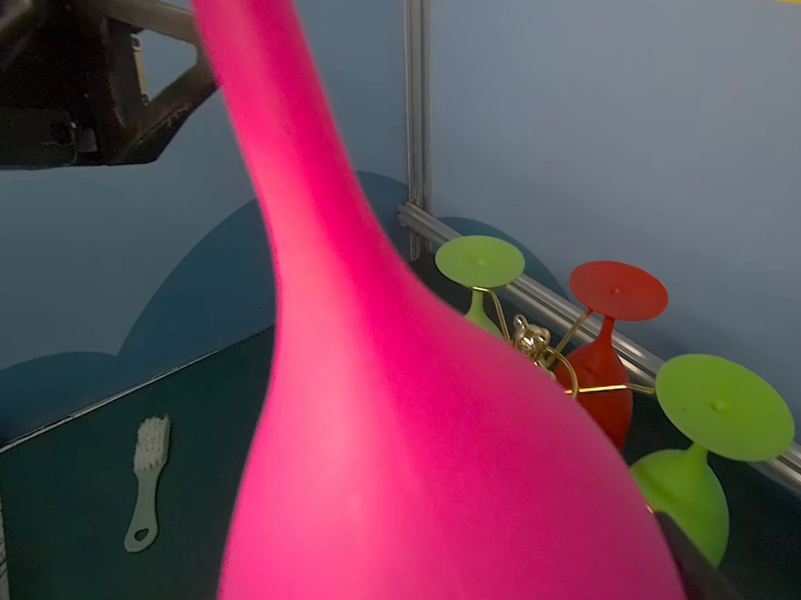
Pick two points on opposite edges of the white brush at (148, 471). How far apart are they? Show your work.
True span ≈ 15.6 cm
Edges: (138, 551), (155, 417)
Span in the image = sqrt((155 - 138)^2 + (551 - 417)^2) = 135 px
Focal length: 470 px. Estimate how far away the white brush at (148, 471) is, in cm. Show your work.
Distance from the camera = focal length * true span / span in the image = 470 * 15.6 / 135 = 54.3 cm
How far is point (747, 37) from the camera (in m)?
0.460
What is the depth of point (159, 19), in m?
0.182
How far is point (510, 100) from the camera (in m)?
0.710
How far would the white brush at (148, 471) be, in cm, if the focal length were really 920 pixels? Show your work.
Distance from the camera = focal length * true span / span in the image = 920 * 15.6 / 135 = 106.3 cm
